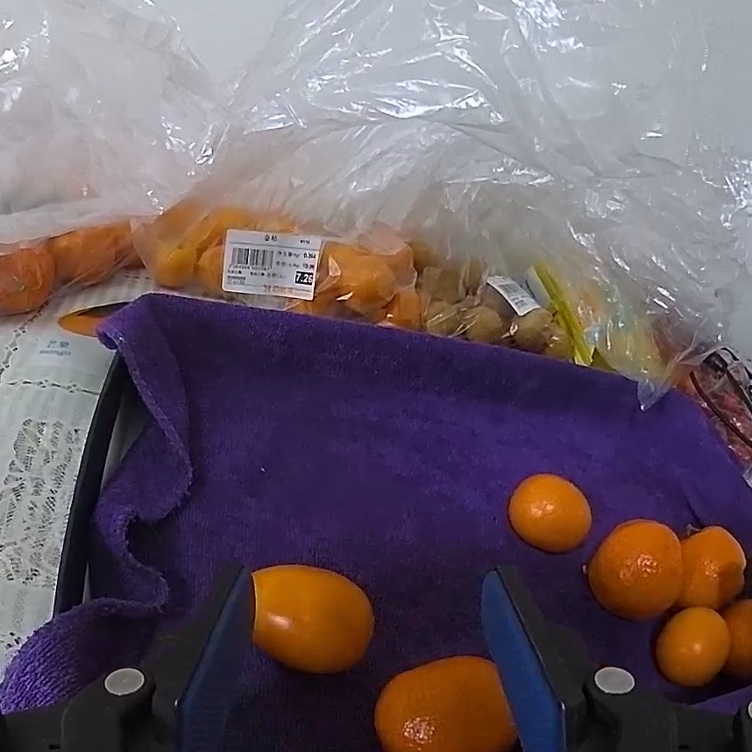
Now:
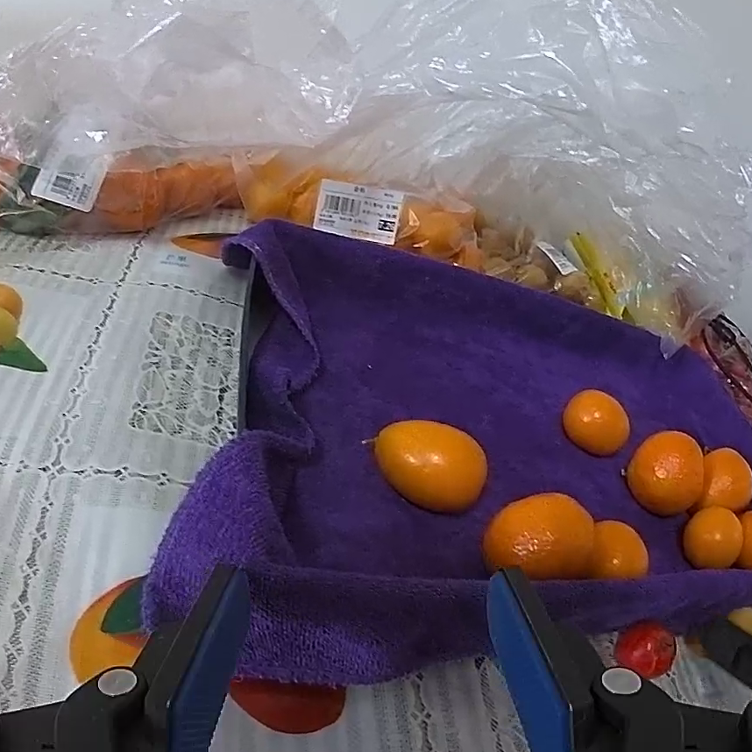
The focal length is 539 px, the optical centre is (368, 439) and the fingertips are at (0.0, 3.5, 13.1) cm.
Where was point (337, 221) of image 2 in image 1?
[248, 277]
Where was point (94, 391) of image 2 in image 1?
out of view
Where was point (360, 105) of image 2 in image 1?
[230, 146]
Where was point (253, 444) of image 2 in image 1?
[61, 629]
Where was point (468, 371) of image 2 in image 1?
[392, 456]
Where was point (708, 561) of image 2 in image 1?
[687, 676]
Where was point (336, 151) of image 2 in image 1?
[239, 194]
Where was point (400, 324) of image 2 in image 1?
[311, 404]
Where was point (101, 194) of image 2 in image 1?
out of view
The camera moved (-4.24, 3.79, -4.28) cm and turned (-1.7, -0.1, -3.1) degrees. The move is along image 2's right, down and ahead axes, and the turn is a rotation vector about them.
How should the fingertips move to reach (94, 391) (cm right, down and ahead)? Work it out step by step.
In image 1: out of view, so can't triangulate
Depth ≈ 19.3 cm
Right of the camera ≈ -10.8 cm
Down from the camera ≈ -1.9 cm
Offset = (right, down, depth) - fingertips = (-10.8, -1.9, 19.3) - (0.0, 3.5, 13.1) = (-10.8, -5.4, 6.2) cm
Between the fingers? no
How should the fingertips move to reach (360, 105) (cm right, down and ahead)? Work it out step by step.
In image 1: (230, 146)
Lens distortion: too large to triangulate
Depth ≈ 21.6 cm
Right of the camera ≈ -0.3 cm
Down from the camera ≈ -15.5 cm
Offset = (right, down, depth) - fingertips = (-0.3, -15.5, 21.6) - (0.0, 3.5, 13.1) = (-0.3, -19.0, 8.5) cm
Between the fingers? no
